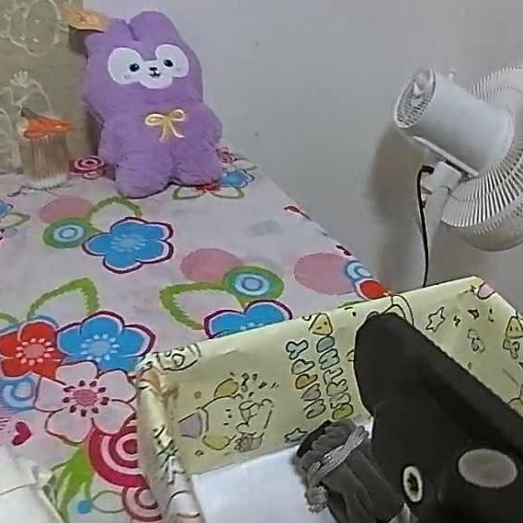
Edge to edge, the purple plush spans 12.1 cm.
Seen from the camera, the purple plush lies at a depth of 57.8 cm.
